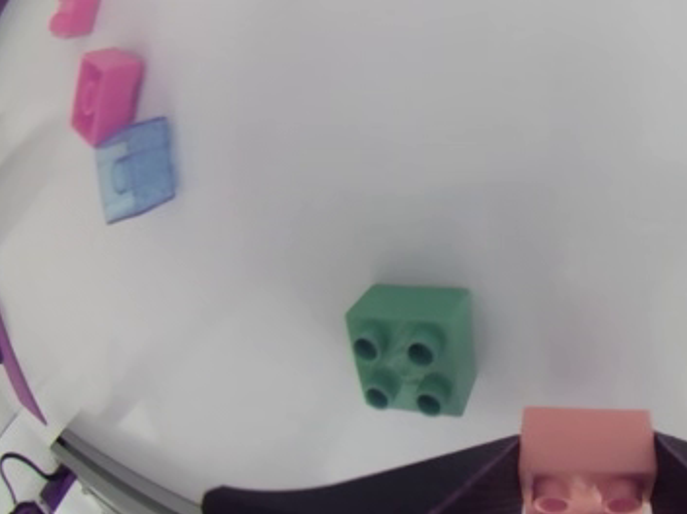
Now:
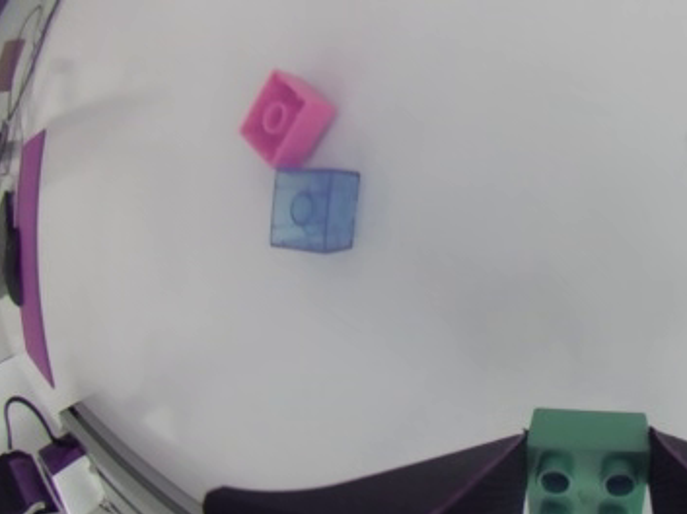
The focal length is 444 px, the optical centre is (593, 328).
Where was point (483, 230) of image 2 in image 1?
[278, 131]
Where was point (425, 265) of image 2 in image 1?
[237, 191]
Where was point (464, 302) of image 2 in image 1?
[280, 221]
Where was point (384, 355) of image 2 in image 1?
[233, 302]
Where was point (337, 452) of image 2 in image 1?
[236, 415]
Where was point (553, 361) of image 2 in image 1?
[385, 267]
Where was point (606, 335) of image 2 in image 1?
[437, 220]
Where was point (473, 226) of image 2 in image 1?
[269, 130]
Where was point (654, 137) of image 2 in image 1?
out of view
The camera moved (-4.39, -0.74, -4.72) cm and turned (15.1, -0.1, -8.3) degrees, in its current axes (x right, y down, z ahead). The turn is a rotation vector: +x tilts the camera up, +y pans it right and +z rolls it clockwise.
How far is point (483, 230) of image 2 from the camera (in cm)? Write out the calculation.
Same point in image 1: (278, 131)
Lens distortion: too large to triangulate
Depth by eye ≈ 15.6 cm
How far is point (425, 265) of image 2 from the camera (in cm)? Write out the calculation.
Same point in image 1: (237, 191)
Lens distortion: too large to triangulate
Depth by eye ≈ 16.0 cm
